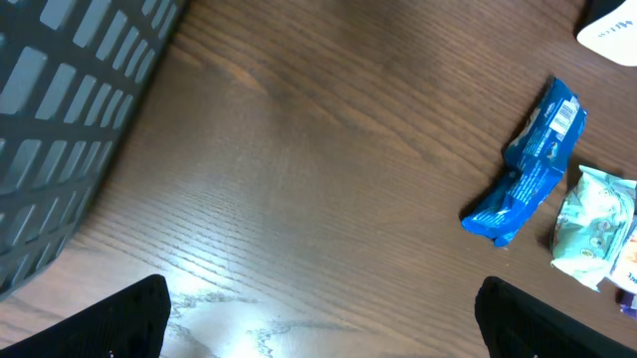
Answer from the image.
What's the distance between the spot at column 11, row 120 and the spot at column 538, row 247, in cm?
approx 44.1 cm

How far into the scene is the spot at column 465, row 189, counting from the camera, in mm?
Close to 330 mm.

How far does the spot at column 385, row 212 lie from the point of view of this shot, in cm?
31.6 cm or so.

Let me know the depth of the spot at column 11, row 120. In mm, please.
Maybe 139 mm.

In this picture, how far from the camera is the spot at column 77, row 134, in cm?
19.7 cm or so.

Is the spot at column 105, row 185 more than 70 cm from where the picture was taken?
No

